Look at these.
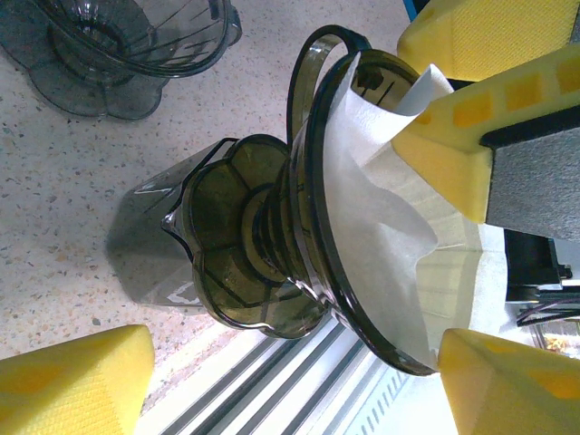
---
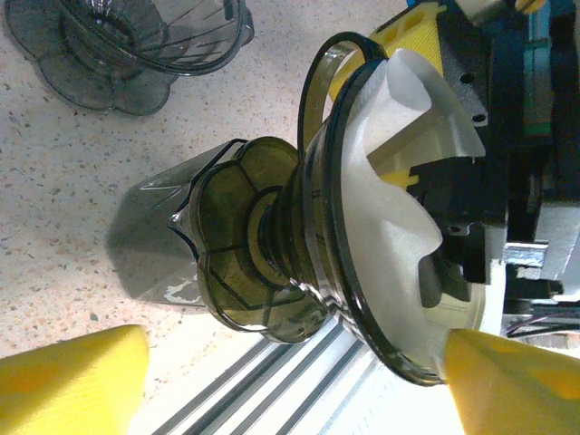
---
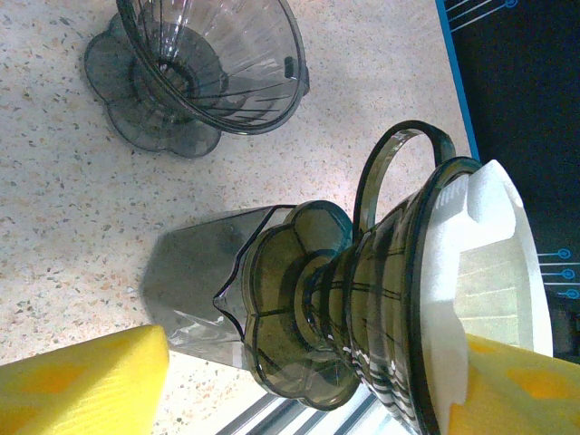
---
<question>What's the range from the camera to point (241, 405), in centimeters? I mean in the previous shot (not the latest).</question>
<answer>about 25.3 cm</answer>
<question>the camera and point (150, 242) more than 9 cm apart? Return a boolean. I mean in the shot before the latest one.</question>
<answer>true</answer>
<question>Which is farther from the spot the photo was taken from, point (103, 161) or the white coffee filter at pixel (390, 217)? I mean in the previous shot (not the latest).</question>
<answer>point (103, 161)</answer>
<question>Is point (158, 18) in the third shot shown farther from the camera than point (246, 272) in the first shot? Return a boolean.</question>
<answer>true</answer>
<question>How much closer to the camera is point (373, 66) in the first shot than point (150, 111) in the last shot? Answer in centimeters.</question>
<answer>9.9 cm</answer>
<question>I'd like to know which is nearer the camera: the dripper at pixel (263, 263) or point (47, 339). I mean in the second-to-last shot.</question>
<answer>the dripper at pixel (263, 263)</answer>
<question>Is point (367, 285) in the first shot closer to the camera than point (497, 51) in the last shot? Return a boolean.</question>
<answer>true</answer>
